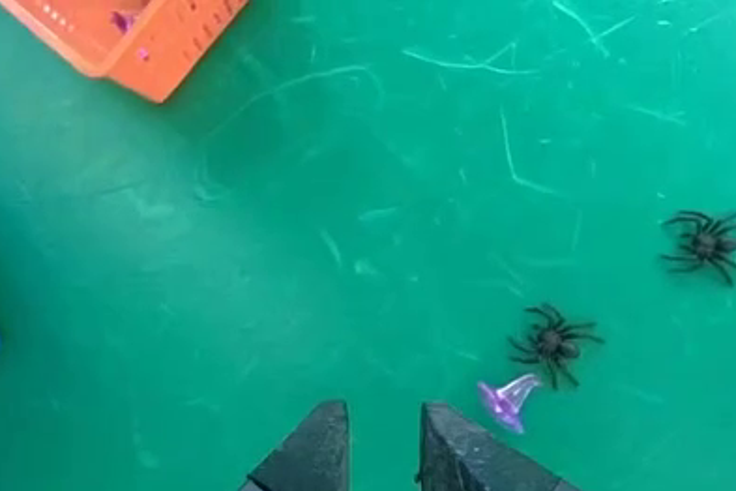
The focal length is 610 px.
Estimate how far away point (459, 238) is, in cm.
24.8
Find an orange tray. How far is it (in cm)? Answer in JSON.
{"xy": [132, 42], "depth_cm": 22.3}
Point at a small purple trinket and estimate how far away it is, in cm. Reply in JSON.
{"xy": [502, 400], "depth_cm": 23.7}
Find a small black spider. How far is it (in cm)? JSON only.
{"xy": [706, 244], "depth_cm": 22.8}
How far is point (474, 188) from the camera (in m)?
0.249
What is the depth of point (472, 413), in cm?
23.9
